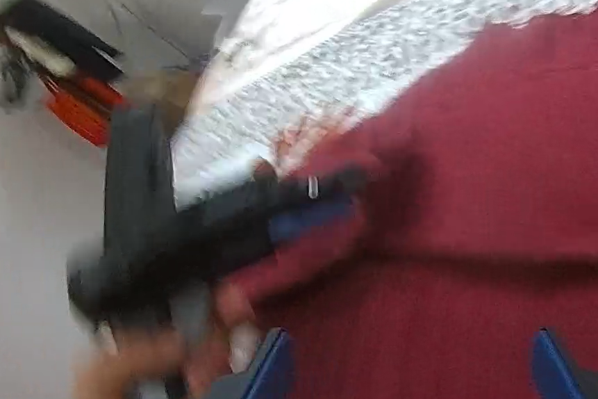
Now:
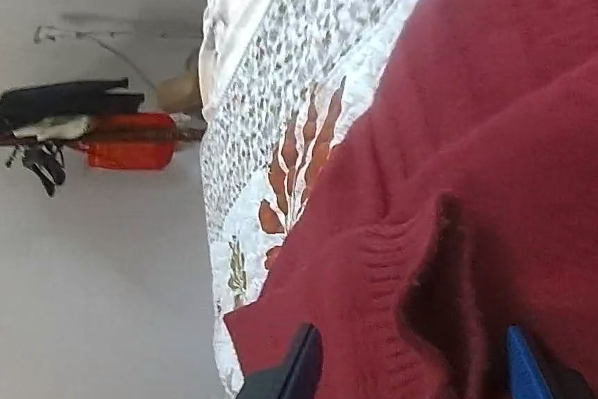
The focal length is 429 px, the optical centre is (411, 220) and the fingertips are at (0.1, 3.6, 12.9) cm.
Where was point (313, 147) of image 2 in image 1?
[321, 132]
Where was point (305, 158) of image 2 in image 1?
[311, 137]
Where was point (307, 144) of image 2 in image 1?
[317, 130]
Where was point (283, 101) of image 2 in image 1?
[299, 104]
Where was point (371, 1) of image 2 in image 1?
[395, 68]
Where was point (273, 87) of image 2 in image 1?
[292, 96]
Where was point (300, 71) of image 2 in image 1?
[323, 91]
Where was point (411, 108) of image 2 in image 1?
[406, 120]
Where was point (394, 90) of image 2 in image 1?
[396, 110]
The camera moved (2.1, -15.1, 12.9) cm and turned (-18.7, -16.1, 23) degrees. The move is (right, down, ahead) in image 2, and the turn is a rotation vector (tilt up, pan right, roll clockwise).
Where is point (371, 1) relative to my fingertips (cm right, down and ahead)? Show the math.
Same point in image 1: (395, 68)
Lens distortion: large, but it mostly cancels out here
With the camera's turn undone = (395, 68) rotated by (18.7, 16.1, -23) degrees = (421, -119)
Shift in y = -119 - 1 = -120 px
Pixels from centre = -119 - 220 = -339 px
Depth = (focal length * move down - pixels from centre * move ahead) / shift = (429 * (-15.1) - (-339) * 12.9) / (-120) = (-6477.9 - (-4373.1)) / (-120) = -2104.8 / (-120) = 17.5 cm
Right of the camera ~ -1.8 cm
Down from the camera ~ -9.9 cm
Offset = (right, down, depth) - fingertips = (-1.8, -9.9, 17.5) - (0.1, 3.6, 12.9) = (-1.9, -13.5, 4.6) cm
Between the fingers? no
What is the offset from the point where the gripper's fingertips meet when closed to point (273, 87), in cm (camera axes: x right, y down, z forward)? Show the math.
Same point in image 1: (292, 96)
Lens distortion: large, but it mostly cancels out here
With the camera's turn undone = (292, 96) rotated by (18.7, 16.1, -23) degrees = (334, -21)
Shift in y = -21 - 87 = -108 px
Pixels from centre = -21 - 220 = -241 px
Depth = (focal length * move down - pixels from centre * move ahead) / shift = (429 * (-15.1) - (-241) * 12.9) / (-108) = (-6477.9 - (-3108.9)) / (-108) = -3369 / (-108) = 31.2 cm
Right of the camera ~ -10.8 cm
Down from the camera ~ -10.4 cm
Offset = (right, down, depth) - fingertips = (-10.8, -10.4, 31.2) - (0.1, 3.6, 12.9) = (-10.9, -14.0, 18.3) cm
Between the fingers? no
